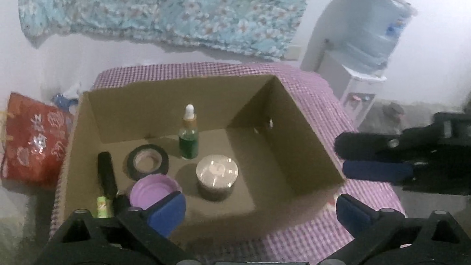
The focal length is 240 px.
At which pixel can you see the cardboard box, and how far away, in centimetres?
(302, 151), 34 centimeters

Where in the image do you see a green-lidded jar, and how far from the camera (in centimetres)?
I don't see any green-lidded jar in this image.

